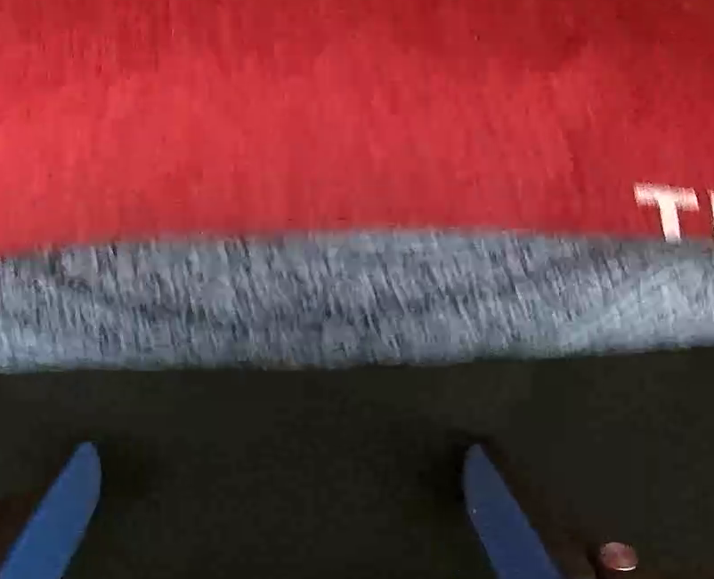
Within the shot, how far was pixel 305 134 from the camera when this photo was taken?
6.41 inches

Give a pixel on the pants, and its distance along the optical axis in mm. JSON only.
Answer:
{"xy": [275, 488], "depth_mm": 123}

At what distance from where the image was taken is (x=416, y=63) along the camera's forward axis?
6.55 inches

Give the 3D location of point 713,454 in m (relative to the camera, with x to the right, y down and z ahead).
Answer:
(0.111, 0.049, 0.137)

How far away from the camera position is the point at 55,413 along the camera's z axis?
12.3 cm

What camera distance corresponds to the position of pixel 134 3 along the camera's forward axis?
0.432 ft

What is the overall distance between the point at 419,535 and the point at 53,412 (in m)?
0.10

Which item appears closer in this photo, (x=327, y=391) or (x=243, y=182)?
(x=327, y=391)

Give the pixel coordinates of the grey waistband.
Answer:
[239, 302]

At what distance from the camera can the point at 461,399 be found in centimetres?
13.3

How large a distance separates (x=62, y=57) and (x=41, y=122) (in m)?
0.02

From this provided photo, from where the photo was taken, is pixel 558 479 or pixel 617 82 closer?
pixel 558 479

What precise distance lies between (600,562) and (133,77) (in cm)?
18.0

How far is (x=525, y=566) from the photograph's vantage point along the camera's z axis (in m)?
0.08

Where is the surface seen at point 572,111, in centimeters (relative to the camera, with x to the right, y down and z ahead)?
(7.7, -6.1, 17.6)

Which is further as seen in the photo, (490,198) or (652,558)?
(490,198)

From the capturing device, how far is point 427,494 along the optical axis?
0.412 feet

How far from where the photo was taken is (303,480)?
12.4 centimetres

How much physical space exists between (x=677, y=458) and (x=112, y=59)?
0.21 metres
